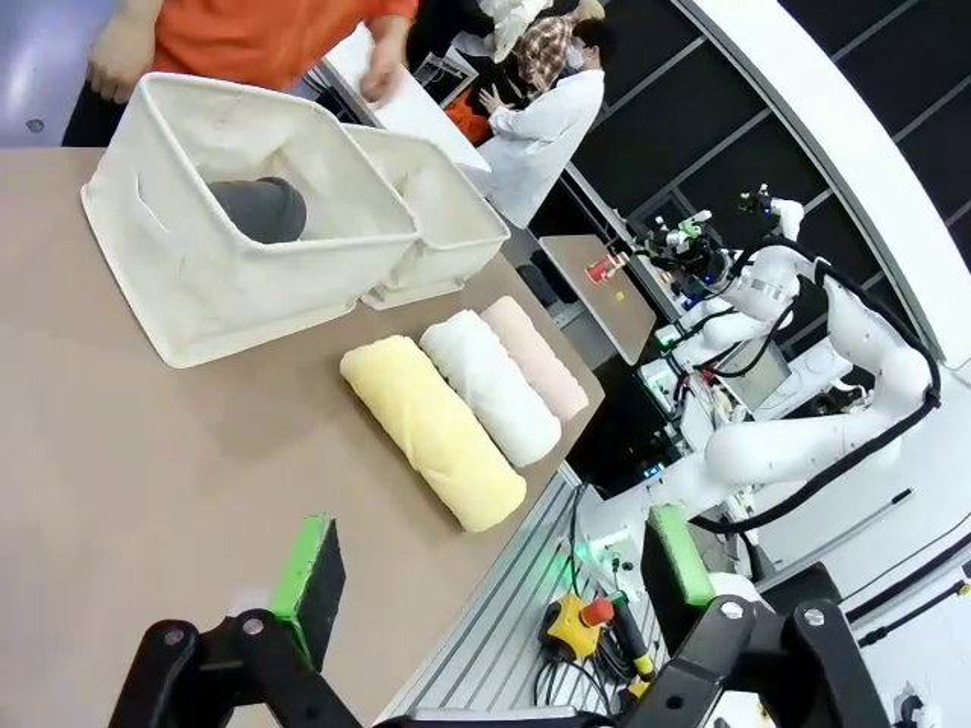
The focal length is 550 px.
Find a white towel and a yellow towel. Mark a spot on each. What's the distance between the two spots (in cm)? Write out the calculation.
White towel: pixel (463, 348), depth ≈ 66.5 cm
Yellow towel: pixel (396, 379), depth ≈ 52.6 cm
Gap across the image ≈ 7.0 cm
Depth gap = 66.5 - 52.6 = 13.9 cm
Straight-line distance = sqrt(gap across the image^2 + depth gap^2) = sqrt(7.0^2 + 13.9^2) = 15.6 cm
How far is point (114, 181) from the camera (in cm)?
38.2
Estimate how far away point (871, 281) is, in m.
3.646
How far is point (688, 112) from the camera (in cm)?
385.4
